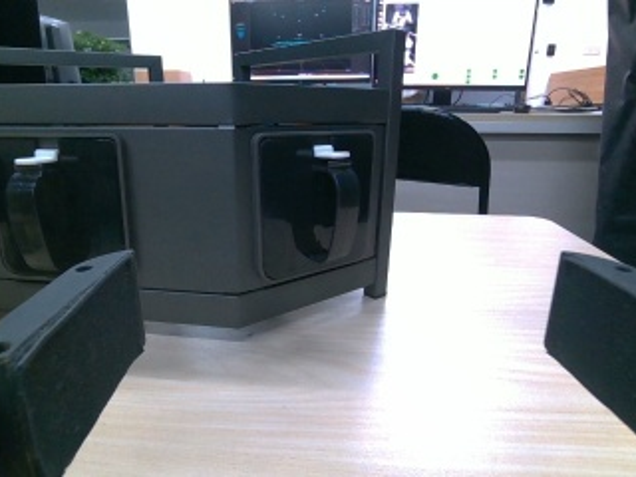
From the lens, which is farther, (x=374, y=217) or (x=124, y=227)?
(x=374, y=217)

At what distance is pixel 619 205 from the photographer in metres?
1.256

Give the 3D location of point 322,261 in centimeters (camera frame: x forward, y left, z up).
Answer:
(22.9, -0.2, -1.2)

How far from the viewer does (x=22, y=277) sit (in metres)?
0.232

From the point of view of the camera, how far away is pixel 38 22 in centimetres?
133.2

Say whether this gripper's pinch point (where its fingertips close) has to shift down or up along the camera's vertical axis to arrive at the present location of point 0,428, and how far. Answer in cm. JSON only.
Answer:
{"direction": "down", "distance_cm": 1.9}

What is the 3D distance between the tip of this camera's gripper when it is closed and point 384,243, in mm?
166

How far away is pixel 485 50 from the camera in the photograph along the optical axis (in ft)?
5.683

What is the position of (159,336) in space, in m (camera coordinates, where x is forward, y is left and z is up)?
(0.238, 0.088, -0.055)

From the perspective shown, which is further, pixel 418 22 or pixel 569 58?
pixel 569 58

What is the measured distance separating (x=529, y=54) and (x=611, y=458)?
1889 mm

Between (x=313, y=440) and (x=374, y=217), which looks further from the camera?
(x=374, y=217)

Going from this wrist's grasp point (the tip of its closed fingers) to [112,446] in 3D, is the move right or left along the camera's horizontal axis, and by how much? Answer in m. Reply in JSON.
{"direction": "left", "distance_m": 0.079}

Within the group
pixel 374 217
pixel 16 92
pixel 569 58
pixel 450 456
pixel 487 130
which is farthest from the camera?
pixel 569 58

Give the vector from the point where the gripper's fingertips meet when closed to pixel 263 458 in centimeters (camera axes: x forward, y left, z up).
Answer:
(3.7, 2.4, -7.0)

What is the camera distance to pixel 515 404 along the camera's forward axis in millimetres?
182

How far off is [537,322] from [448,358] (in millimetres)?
76

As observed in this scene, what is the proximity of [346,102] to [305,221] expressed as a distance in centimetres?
6.8

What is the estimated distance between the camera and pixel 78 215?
0.697ft

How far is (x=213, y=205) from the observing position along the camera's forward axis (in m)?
0.203

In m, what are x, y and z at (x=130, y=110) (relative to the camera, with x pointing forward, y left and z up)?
(0.200, 0.088, 0.060)

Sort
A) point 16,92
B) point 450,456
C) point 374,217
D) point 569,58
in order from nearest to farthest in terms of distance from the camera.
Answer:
point 450,456, point 16,92, point 374,217, point 569,58

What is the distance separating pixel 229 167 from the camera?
0.197 metres

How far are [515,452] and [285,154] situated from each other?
0.155m

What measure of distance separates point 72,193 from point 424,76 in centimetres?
181.3

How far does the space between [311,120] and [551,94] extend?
2045mm

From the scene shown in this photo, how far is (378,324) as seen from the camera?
25.2 cm
